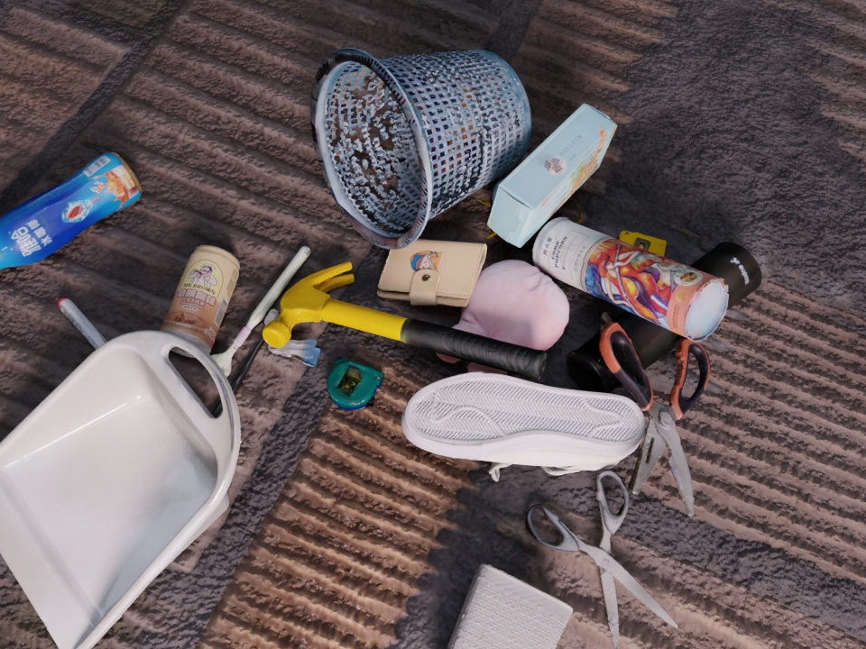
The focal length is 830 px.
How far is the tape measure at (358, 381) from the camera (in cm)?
89.6
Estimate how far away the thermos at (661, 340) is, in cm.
93.3
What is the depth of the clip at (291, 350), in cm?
91.7
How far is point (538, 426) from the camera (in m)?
0.803
